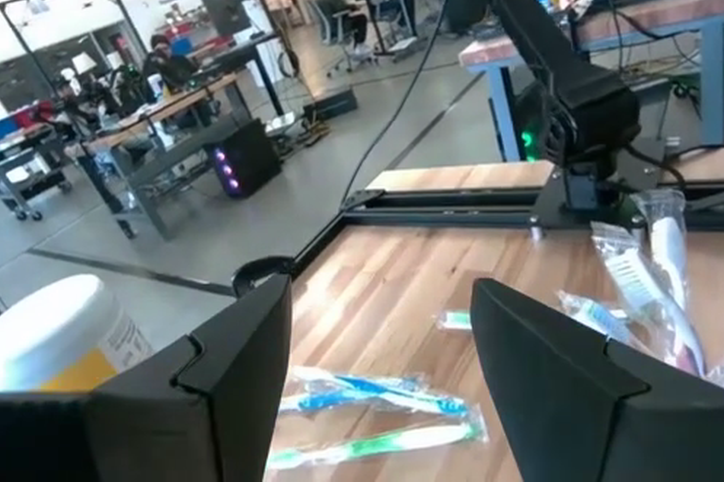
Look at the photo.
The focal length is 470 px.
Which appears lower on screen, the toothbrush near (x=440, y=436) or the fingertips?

In the shot, the toothbrush near (x=440, y=436) appears lower than the fingertips.

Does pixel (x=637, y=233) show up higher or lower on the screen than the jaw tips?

In the shot, pixel (x=637, y=233) appears higher than the jaw tips.

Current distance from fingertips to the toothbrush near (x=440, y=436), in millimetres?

About 326 millimetres straight-line.

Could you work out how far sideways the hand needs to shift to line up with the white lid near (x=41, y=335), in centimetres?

Roughly 22.4 centimetres to the left for the white lid near (x=41, y=335).

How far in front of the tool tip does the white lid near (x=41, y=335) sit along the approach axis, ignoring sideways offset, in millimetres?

Looks like 188 millimetres.

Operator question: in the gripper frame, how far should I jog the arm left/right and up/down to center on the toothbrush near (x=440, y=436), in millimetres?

Aligning the claw with the toothbrush near (x=440, y=436) in the end effector's frame takes 71 millimetres to the right and 241 millimetres down.

